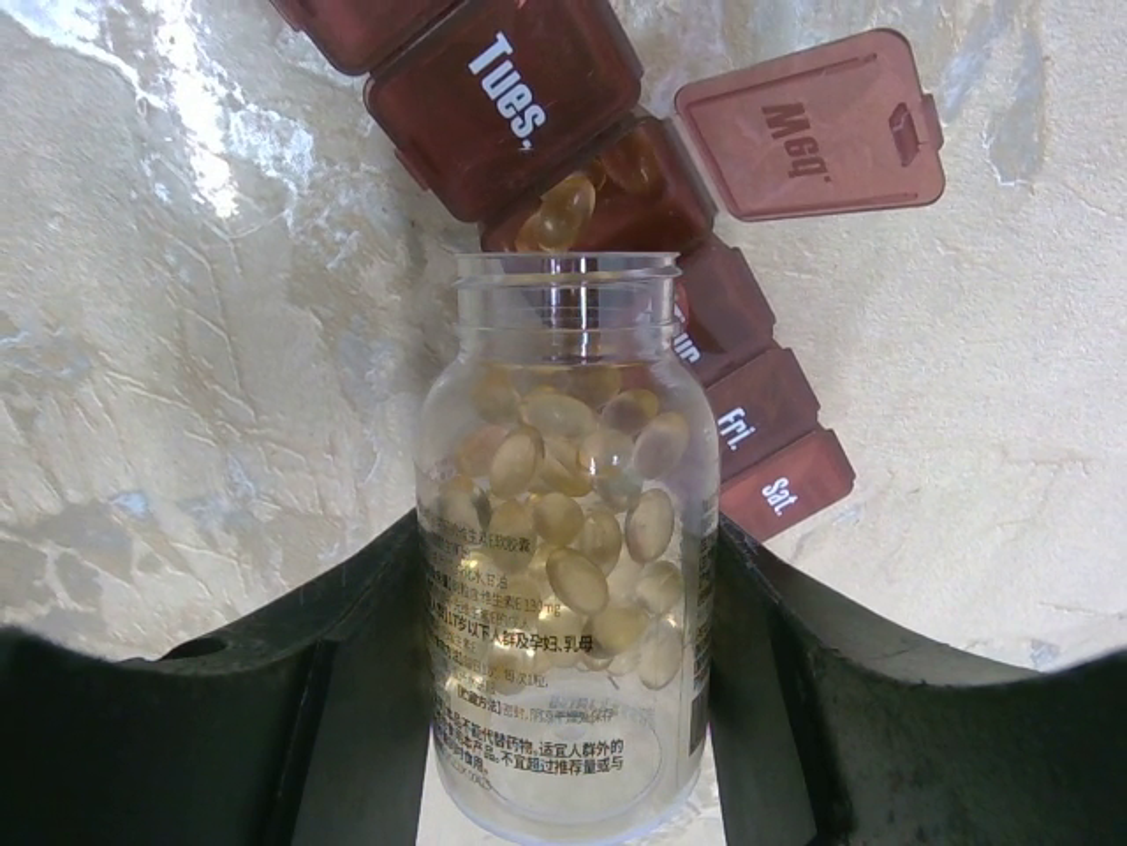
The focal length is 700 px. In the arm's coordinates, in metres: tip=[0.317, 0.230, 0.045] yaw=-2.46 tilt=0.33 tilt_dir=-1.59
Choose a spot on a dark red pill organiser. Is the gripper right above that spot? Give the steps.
Dark red pill organiser: at (529, 106)
Going straight down, the gripper lands at: (571, 517)
Error right in the picture ~ -0.004 m
Error up in the picture ~ 0.081 m
Picture right, in the arm's axes = (cos(yaw), sin(yaw)) = (cos(-2.46), sin(-2.46)) = (-0.777, -0.630)
Picture up, in the arm's axes = (-sin(yaw), cos(yaw)) = (0.630, -0.777)
Move = error right * picture right + error up * picture up = -0.004 * (-0.777, -0.630) + 0.081 * (0.630, -0.777) = (0.054, -0.060) m
Goal = tip + move = (0.317, 0.230) + (0.054, -0.060) = (0.371, 0.170) m
Distance to move = sqrt(0.054**2 + (-0.060)**2) = 0.081 m
Lined up (within 0.02 m)? 0.081 >= 0.02, so no
